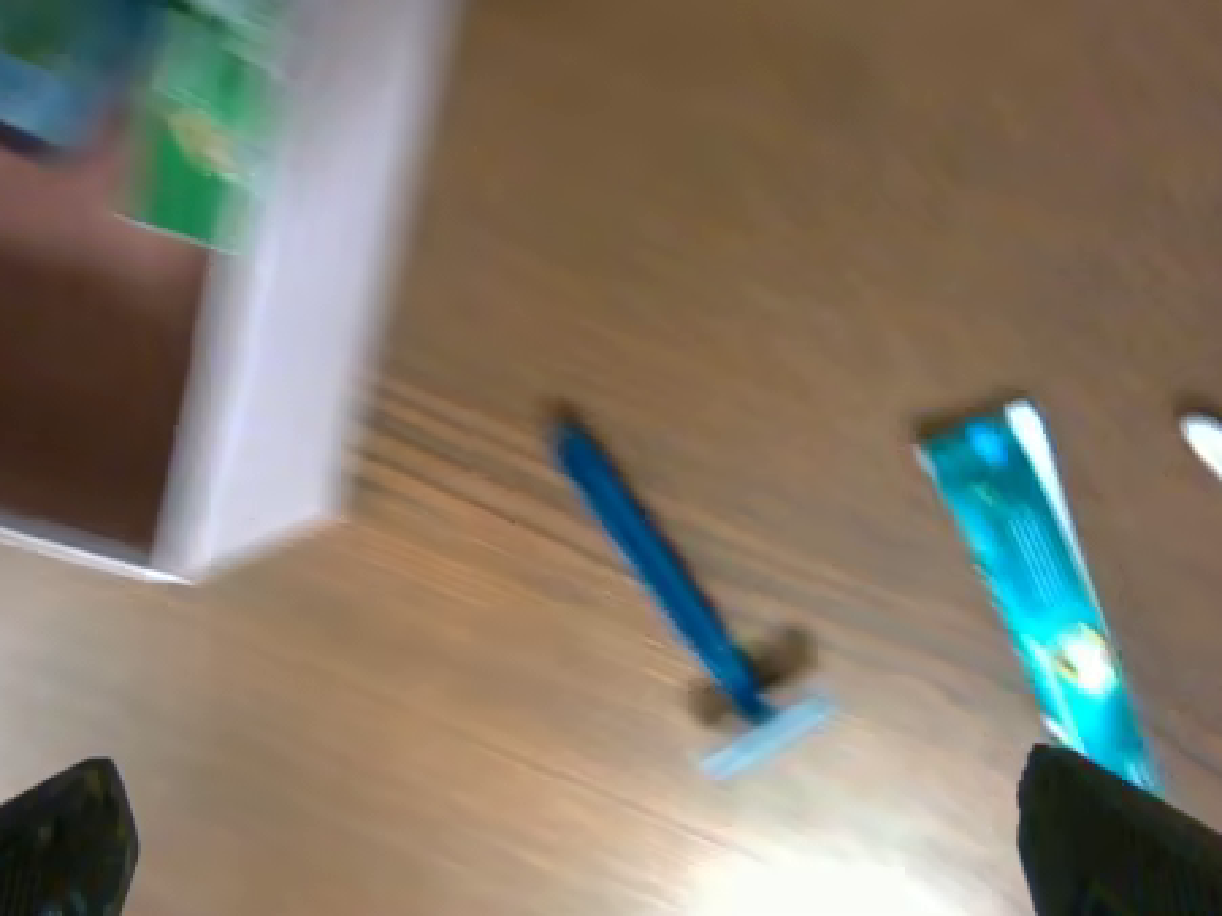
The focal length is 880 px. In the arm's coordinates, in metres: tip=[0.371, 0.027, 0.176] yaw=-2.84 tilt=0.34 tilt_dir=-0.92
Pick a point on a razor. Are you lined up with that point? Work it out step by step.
Razor: at (681, 611)
Where the gripper would land: (623, 536)
Gap right in the image ≈ 0.018 m
Gap up in the image ≈ -0.023 m
Image right, in the arm's axes = (cos(yaw), sin(yaw)) = (cos(-2.84), sin(-2.84)) = (-0.955, -0.297)
Image up, in the arm's axes = (-sin(yaw), cos(yaw)) = (0.297, -0.955)
Move = gap right × image right + gap up × image up = 0.018 × (-0.955, -0.297) + (-0.023) × (0.297, -0.955) = (-0.024, 0.017) m
New position = tip + move = (0.371, 0.027) + (-0.024, 0.017) = (0.347, 0.044) m
Distance to move = √((-0.024)² + 0.017²) = 0.029 m
Lined up (within 0.02 m)? 0.029 ≥ 0.02, so no
